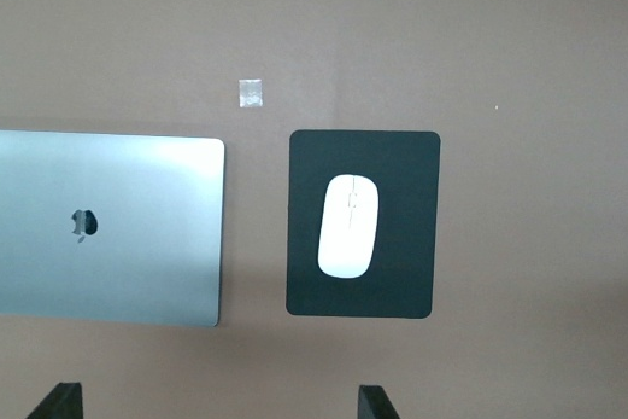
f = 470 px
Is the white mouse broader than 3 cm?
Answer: yes
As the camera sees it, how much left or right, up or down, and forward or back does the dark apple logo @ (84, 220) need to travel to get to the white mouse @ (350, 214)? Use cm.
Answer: 29.6 cm to the right, 0.7 cm up, 0.7 cm back
